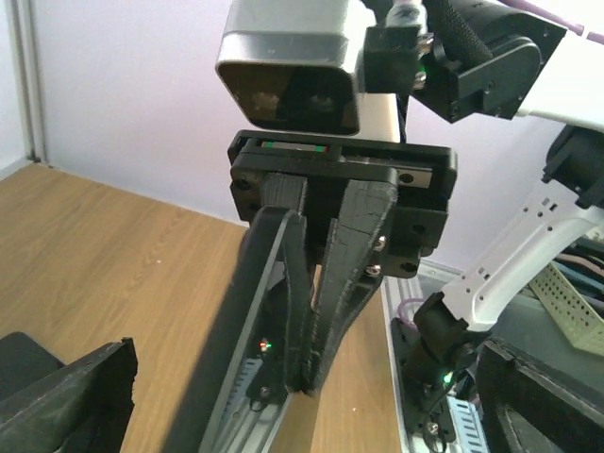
Question: Determine whether the spot at <254, 326> or the spot at <175, 389> is closer to the camera.
Answer: spot at <254, 326>

Question: The spot at <186, 92> — depth (m)?
Answer: 0.662

Question: What distance separates the spot at <474, 401> from the camera (m)?
Answer: 0.561

Question: How far back from the lens is the spot at <528, 431> (m)?
Answer: 0.078

